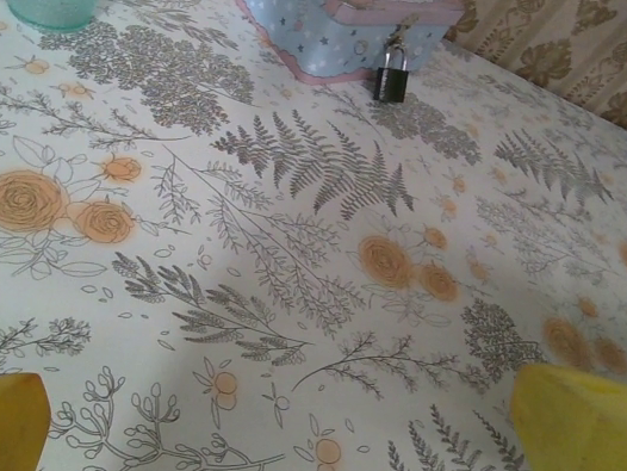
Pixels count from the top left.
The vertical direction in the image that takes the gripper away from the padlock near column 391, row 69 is down.
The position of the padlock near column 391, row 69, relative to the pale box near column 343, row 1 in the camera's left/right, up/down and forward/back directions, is 54 millimeters to the right, 26 millimeters down and 73 millimeters forward.
